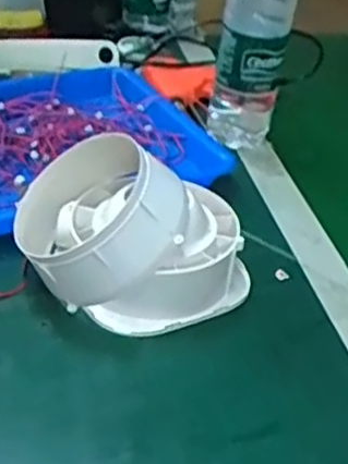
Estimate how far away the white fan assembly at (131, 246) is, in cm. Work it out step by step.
Opposite edges: (34, 179), (229, 312)
True size ~ 18.1 cm
Apparent size = sqrt((229 - 34)**2 + (312 - 179)**2) = 236 px
Focal length ~ 710 px
Distance from the camera = focal length * true size / apparent size = 710 * 18.1 / 236 = 54.5 cm
